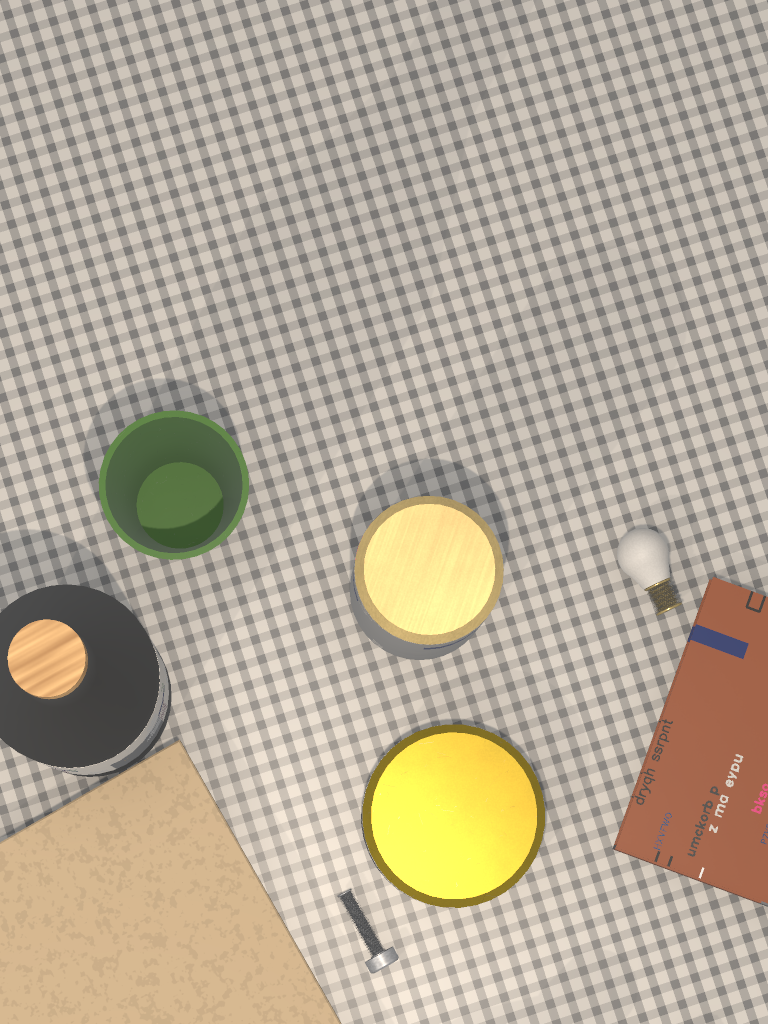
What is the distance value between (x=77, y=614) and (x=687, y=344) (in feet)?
1.255

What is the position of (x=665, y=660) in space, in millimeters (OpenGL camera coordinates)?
(134, -71, -1628)

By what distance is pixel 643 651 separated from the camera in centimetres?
162.8

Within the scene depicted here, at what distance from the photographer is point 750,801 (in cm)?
160.8

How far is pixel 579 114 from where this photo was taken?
5.426 feet

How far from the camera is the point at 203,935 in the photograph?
158.5 centimetres

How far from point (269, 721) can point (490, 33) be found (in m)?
0.349

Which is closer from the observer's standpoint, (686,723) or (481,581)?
(481,581)

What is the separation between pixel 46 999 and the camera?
1.579 m

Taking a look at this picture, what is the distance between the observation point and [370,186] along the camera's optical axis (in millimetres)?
1647

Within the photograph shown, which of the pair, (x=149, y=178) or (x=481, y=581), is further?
(x=149, y=178)

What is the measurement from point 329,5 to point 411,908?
43.6 cm

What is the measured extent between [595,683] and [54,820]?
264 mm

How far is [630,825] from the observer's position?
1.605 m

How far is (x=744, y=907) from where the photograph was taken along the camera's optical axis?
1617 mm

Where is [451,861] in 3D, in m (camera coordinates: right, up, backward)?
(0.031, -0.161, -1.580)

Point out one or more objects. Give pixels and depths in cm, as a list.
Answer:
- bolt (369, 936): 160.1 cm
